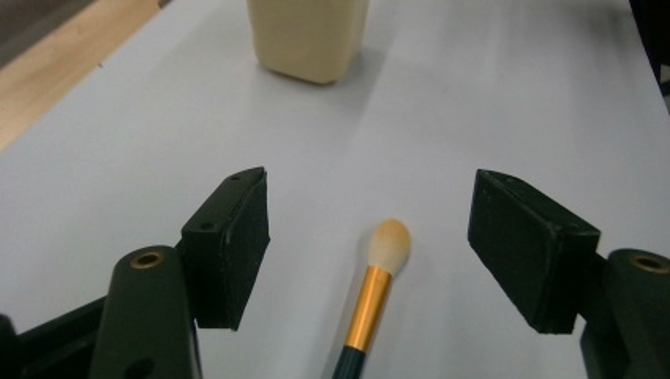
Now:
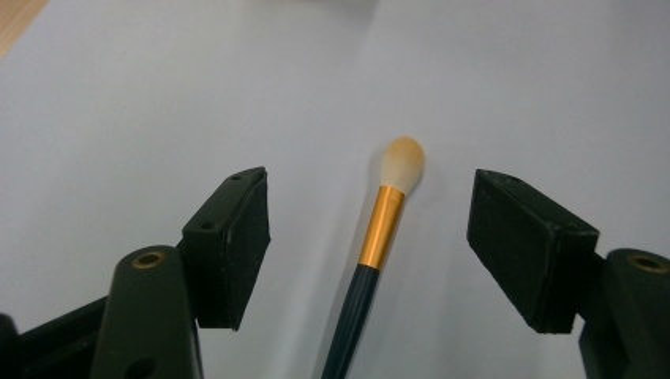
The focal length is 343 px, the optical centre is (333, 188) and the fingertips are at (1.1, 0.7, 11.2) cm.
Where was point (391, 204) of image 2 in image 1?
[378, 284]
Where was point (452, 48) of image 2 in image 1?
[436, 137]
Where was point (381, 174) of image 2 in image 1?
[369, 255]
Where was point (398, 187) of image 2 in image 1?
[386, 267]
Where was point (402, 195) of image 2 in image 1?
[389, 275]
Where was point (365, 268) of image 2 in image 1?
[351, 351]
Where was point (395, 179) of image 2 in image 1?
[382, 259]
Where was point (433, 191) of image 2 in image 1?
[419, 274]
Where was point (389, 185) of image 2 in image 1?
[376, 265]
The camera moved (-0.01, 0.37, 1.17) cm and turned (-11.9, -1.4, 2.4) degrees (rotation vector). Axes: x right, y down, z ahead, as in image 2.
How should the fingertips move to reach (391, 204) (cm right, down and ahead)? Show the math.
Match in image 1: (378, 284)
Lens distortion: small
Corrected for the turn = (378, 284) rotated by (11.9, 1.4, -2.4) degrees = (387, 209)
Parallax in y = 209 − 204 = 5 px, too small to triangulate
Estimated depth ≈ 19.0 cm
Right of the camera = (x − centre x) × depth ÷ focal length = (391 − 333) × 19.0 ÷ 343 = 3.2 cm
Down from the camera = (y − centre y) × depth ÷ focal length = (204 − 188) × 19.0 ÷ 343 = 0.9 cm
From the fingertips = (right, down, depth) − fingertips = (3.2, 0.9, 19.0) − (1.1, 0.7, 11.2) = (2.1, 0.2, 7.8) cm
Between the fingers? no
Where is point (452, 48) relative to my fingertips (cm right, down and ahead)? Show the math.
Match in image 1: (436, 137)
Lens distortion: small
Corrected for the turn = (436, 137) rotated by (11.9, 1.4, -2.4) degrees = (447, 55)
Parallax in y = 55 − 48 = 7 px, too small to triangulate
Estimated depth ≈ 24.6 cm
Right of the camera ≈ 8.6 cm
Down from the camera ≈ -10.2 cm
From the fingertips = (right, down, depth) − fingertips = (8.6, -10.2, 24.6) − (1.1, 0.7, 11.2) = (7.5, -10.9, 13.4) cm
Between the fingers? no
